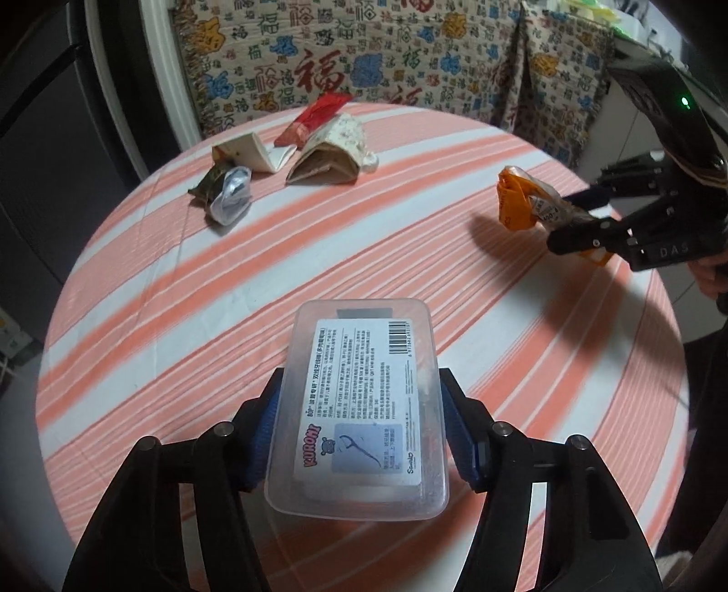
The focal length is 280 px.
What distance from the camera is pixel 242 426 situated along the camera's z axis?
77 mm

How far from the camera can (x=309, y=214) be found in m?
0.202

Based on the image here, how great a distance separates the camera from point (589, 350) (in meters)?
0.138

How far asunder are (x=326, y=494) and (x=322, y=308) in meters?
0.072

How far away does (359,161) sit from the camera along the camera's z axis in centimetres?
20.6

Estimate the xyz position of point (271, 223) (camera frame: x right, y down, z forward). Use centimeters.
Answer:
(-6.8, -5.9, 19.8)

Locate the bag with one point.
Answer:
(523, 200)

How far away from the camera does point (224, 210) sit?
0.589 feet

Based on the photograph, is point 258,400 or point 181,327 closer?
point 258,400

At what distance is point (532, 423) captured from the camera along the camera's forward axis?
11.8 centimetres

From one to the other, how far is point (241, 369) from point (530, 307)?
176 millimetres

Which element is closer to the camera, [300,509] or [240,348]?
[300,509]

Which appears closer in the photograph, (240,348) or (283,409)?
(283,409)

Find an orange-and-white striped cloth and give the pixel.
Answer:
[318,254]

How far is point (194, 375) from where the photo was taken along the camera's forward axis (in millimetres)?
133

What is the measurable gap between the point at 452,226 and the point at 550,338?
10.5cm

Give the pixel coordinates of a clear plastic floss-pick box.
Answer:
(359, 401)

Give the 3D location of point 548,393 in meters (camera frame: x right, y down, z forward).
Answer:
(0.103, 0.051, 0.126)

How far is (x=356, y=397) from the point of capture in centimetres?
9.0

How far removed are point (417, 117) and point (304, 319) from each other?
345mm
